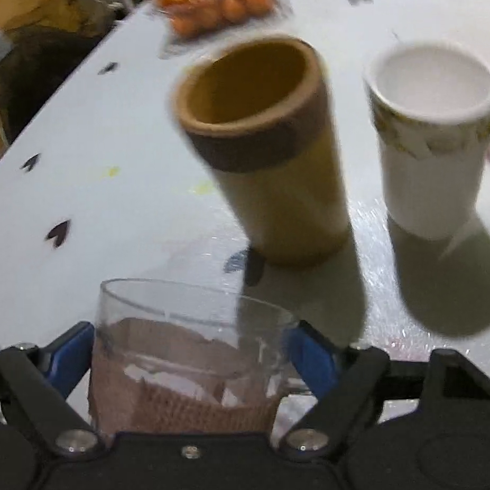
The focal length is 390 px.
Query: Slicing the image top to bottom at a point between the brown cup at (267, 143) and the white paper cup at (434, 95), would the white paper cup at (434, 95) be in the left or right half? Answer in JSON.
Result: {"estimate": "right"}
Query: Drag the white paper cup at (434, 95) horizontally toward the nearest side edge of the frame. Which of its sides is at the front, right or left? Answer in JSON.
Result: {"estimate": "right"}
